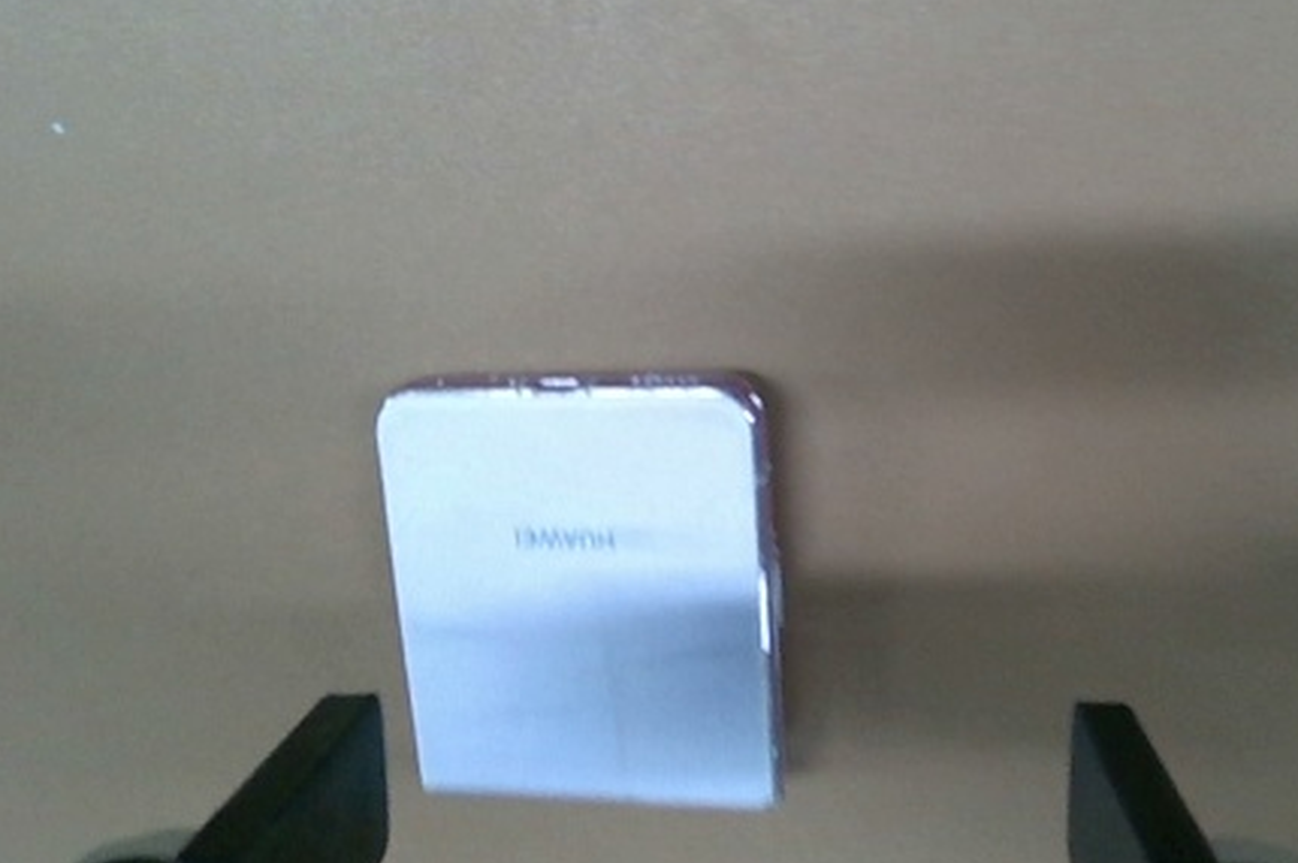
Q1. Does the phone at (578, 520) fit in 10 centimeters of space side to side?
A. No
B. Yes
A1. B

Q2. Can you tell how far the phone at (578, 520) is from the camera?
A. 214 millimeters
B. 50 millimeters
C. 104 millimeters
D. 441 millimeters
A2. A

